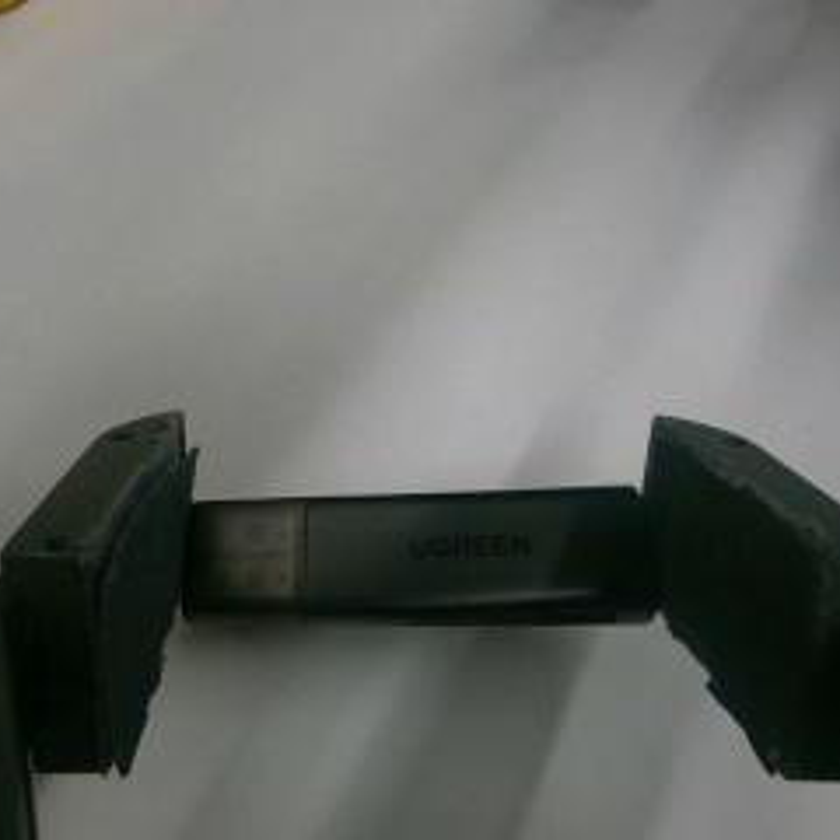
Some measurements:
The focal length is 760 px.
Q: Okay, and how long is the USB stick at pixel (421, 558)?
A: End to end, the USB stick at pixel (421, 558) spans about 2 in.
